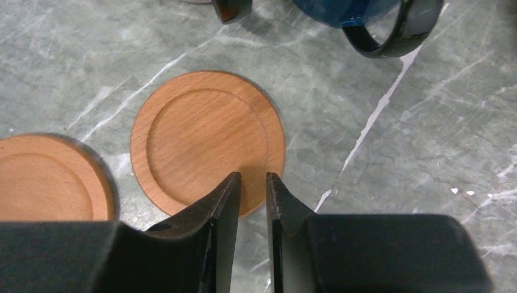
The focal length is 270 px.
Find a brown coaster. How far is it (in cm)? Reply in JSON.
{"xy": [207, 134], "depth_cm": 15.6}
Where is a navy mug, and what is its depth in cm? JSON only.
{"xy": [347, 14], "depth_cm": 14.6}
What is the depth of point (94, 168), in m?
0.153
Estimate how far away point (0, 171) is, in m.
0.150
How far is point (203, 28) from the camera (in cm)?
16.3
